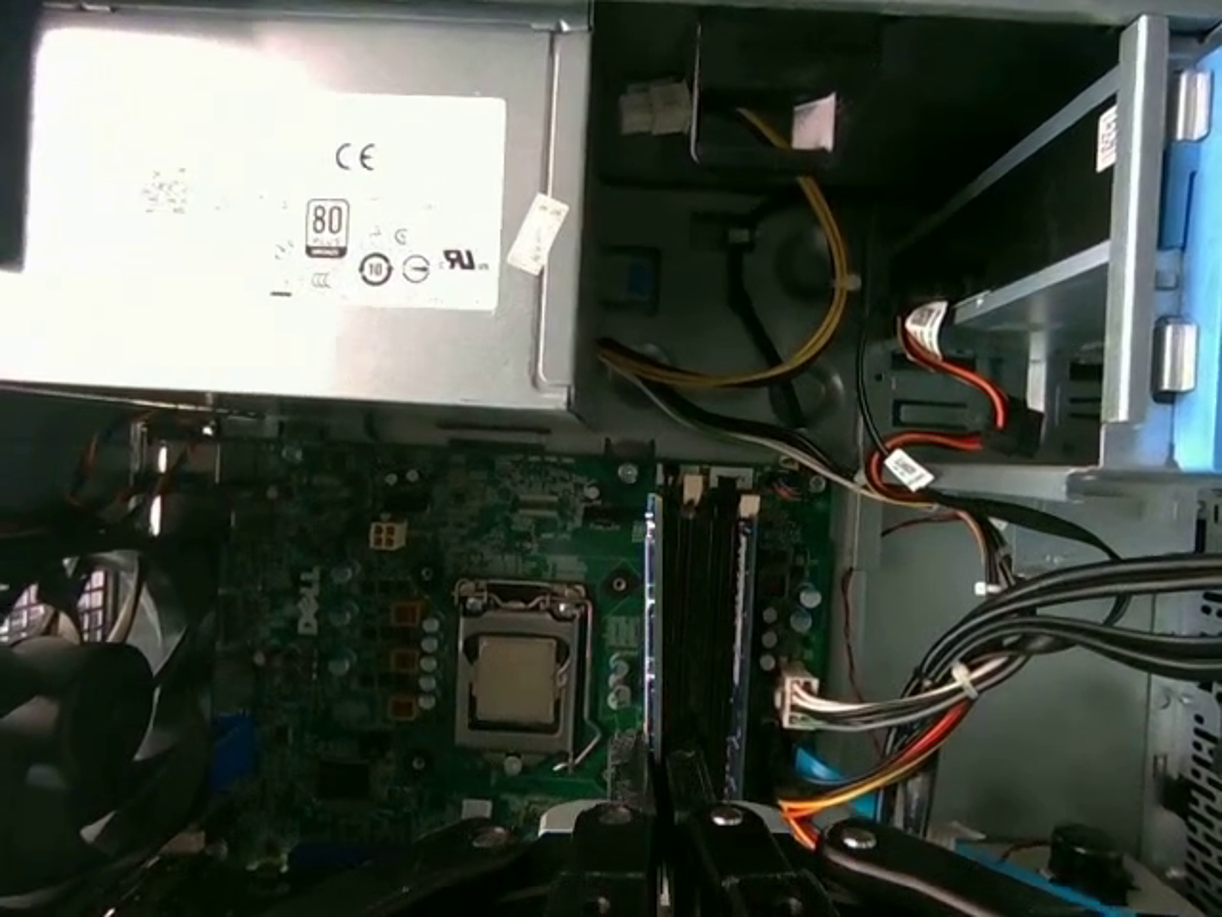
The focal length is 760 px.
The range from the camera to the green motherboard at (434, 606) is 29 centimetres.
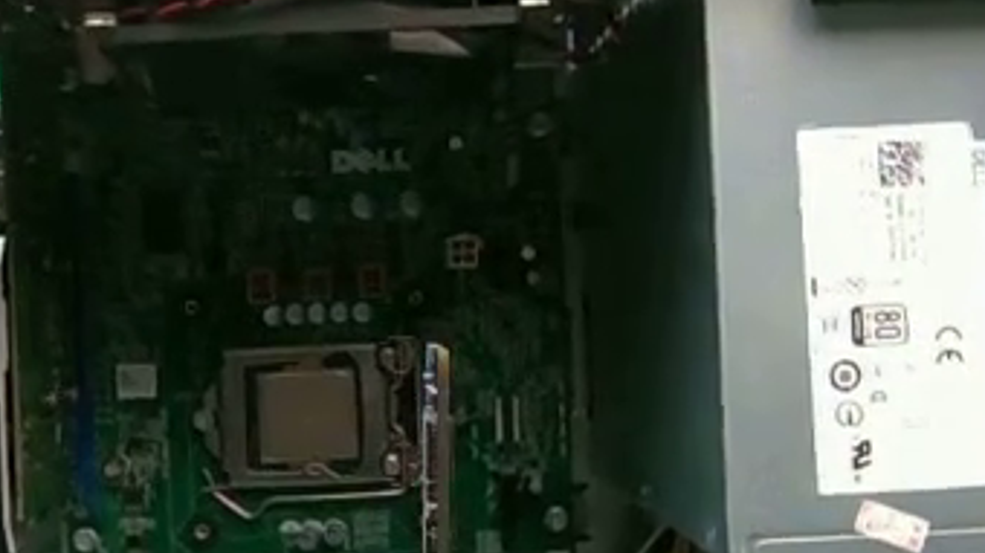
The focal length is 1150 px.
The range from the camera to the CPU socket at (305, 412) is 38 centimetres.
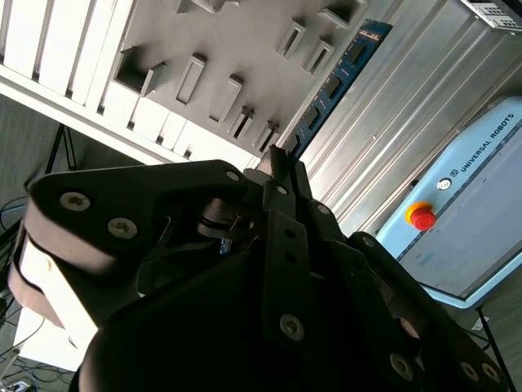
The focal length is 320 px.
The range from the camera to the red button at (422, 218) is 41 centimetres.
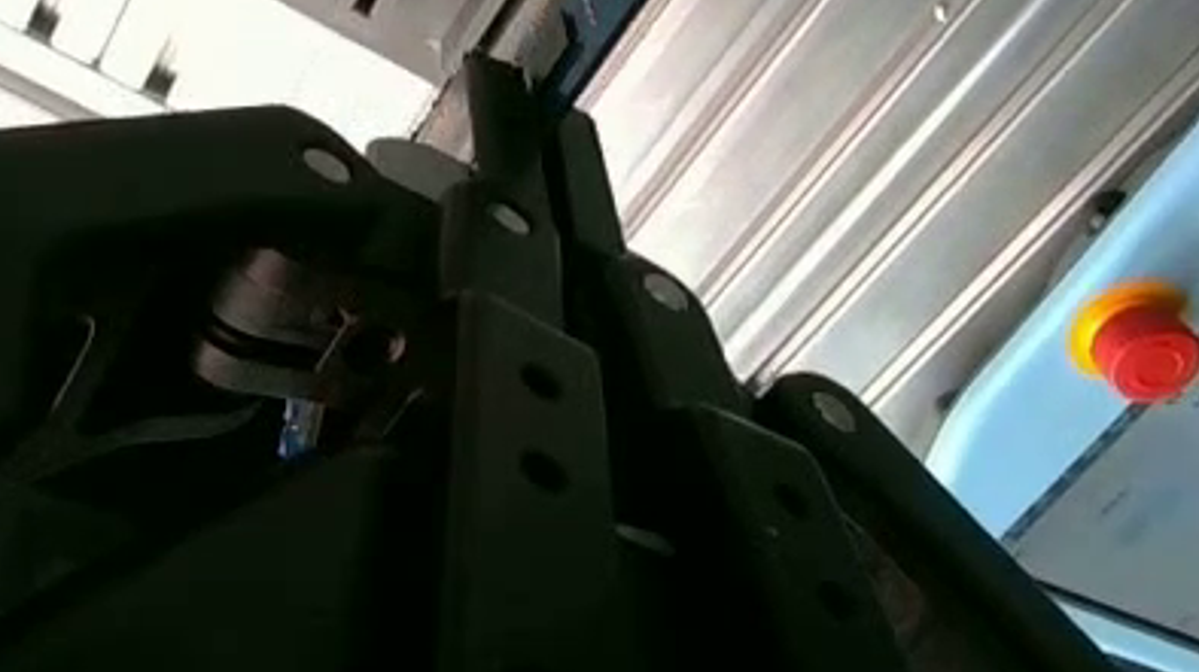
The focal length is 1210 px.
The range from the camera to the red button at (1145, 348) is 36 centimetres.
